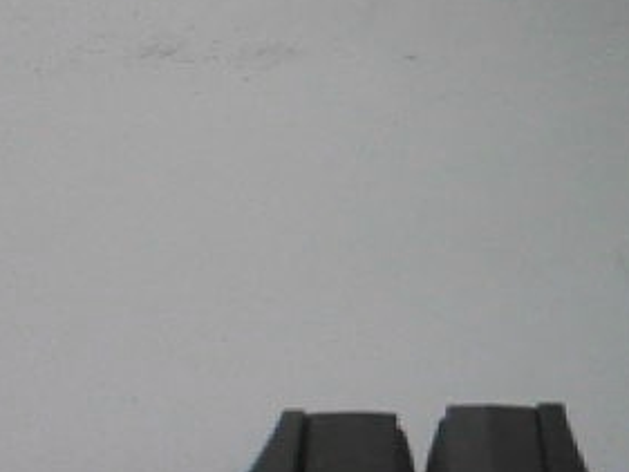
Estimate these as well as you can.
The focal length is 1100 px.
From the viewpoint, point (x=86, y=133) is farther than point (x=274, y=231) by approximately 0.3m.
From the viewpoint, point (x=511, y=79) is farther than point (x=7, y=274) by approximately 0.4m.
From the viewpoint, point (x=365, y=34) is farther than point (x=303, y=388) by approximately 0.9m.
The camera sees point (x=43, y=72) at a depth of 2.2m.
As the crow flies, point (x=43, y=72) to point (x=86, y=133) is 0.3m.
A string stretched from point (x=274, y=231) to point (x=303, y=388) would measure 0.4m.
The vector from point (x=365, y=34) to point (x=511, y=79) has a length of 0.4m.
